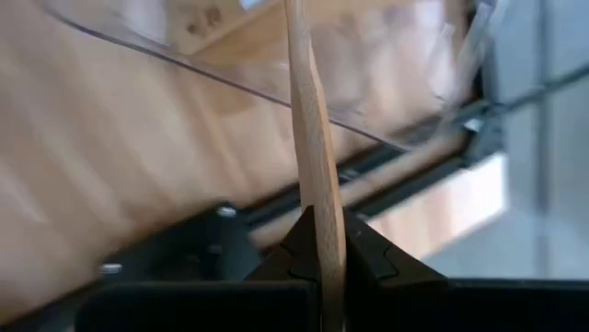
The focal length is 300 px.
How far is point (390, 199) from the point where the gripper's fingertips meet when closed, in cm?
25.6

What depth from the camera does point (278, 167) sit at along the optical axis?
30.0 cm

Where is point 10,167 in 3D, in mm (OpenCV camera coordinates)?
(-222, 0, 226)

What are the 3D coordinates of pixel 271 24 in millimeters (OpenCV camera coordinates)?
(-26, -123, 257)

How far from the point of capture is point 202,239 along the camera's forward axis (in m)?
0.276

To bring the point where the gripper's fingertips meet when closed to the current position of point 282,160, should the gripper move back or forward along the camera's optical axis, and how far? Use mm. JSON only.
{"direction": "forward", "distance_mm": 191}

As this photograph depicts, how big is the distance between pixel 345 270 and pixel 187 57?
0.232 m

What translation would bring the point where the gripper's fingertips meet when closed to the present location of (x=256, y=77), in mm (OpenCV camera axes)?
(-51, -98, 159)

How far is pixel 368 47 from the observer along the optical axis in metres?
0.294

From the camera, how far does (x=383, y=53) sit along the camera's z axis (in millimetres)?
301

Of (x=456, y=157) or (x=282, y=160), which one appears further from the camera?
(x=456, y=157)

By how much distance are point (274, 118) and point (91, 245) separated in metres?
0.199

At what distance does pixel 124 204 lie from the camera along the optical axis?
0.261m

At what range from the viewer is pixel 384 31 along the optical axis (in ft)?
0.965

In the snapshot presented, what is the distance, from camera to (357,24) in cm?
28.3

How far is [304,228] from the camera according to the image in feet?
0.279

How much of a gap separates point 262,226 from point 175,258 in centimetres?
8.8

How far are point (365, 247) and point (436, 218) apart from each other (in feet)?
1.178

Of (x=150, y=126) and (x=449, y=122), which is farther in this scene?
(x=449, y=122)

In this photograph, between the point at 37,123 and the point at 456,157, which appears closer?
the point at 37,123

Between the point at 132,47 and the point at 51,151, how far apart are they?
10.3cm

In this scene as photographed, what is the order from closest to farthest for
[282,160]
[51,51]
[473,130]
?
[51,51]
[282,160]
[473,130]

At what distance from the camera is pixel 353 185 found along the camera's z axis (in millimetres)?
330

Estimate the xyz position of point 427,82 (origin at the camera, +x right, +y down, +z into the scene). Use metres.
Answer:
(0.140, -0.093, 0.329)

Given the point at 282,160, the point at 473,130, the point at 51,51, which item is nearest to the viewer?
the point at 51,51

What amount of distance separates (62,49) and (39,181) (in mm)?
104

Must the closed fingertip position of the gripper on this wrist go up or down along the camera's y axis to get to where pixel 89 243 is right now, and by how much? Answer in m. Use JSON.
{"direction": "down", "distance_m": 0.049}
